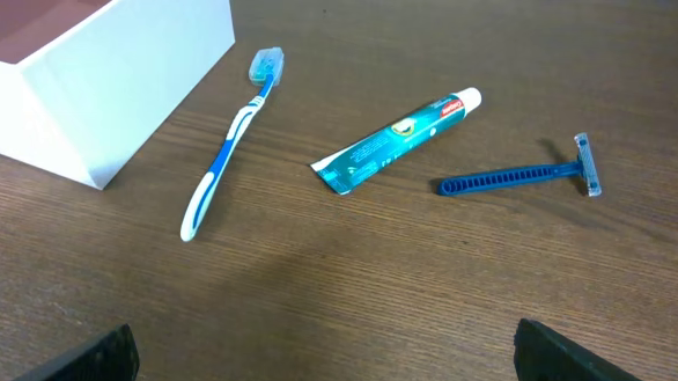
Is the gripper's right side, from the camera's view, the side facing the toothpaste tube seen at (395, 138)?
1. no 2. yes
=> 2. yes
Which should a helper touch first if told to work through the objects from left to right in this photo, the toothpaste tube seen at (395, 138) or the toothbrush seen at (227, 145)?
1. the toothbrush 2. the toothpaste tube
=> 1. the toothbrush
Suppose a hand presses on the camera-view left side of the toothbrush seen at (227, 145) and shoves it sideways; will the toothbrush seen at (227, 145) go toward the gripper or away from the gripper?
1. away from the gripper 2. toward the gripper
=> 2. toward the gripper
